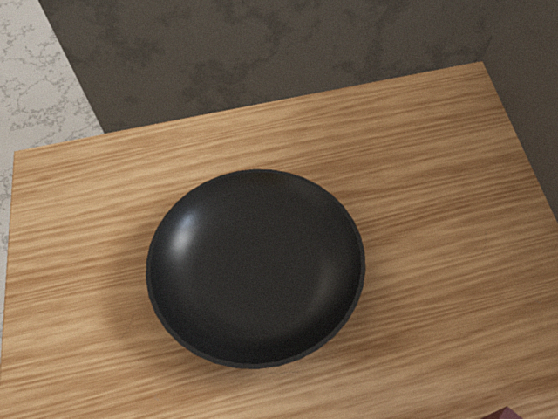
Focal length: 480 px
Need the closer of the surface at (287, 168) and the bowl @ (255, 269) to the camera.
Answer: That's the bowl @ (255, 269).
Find the depth of the surface at (468, 204).
Answer: About 362 mm from the camera.
Depth of the surface at (300, 277) from the viewer?
Answer: Estimated at 329 mm.
Distance from the bowl @ (255, 269) to the surface at (234, 253)?
Answer: They're about 20 mm apart.
What is the depth value of the surface at (234, 253)?
Answer: 340 mm from the camera.
Q: distance between the surface at (316, 168) and the surface at (547, 171)?
Answer: About 173 mm, straight-line.
is the camera less than 700 mm away from the surface at (547, 171)
(yes/no)
Answer: yes
how far between the surface at (468, 204) and the surface at (300, 277)
Answer: Roughly 142 mm in a straight line.
